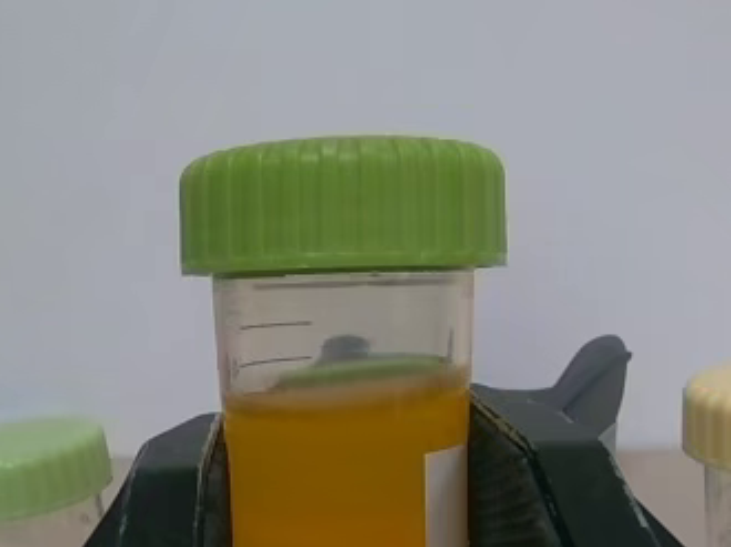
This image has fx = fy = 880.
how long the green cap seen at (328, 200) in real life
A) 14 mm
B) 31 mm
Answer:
B
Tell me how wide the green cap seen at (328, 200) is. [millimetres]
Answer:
11 mm
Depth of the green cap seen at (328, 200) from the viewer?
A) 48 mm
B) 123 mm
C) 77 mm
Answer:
C
